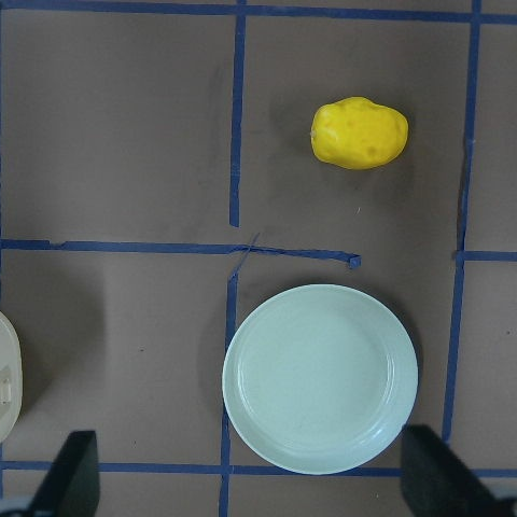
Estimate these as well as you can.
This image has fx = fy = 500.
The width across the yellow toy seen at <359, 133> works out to 90 millimeters.
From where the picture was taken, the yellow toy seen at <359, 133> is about 451 millimeters away.
